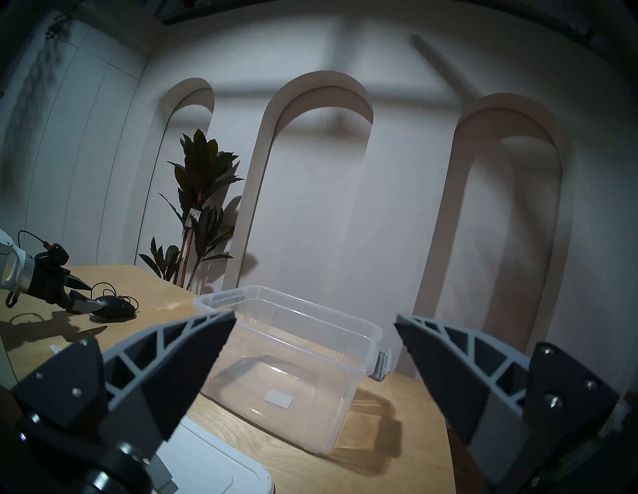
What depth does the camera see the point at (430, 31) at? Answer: 1.38 meters
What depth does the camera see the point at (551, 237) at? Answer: 1.29 meters
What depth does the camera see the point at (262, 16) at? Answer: 1.80 meters
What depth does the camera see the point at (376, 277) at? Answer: 1.43 meters
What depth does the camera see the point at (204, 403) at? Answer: 0.35 meters
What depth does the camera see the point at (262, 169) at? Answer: 1.86 meters
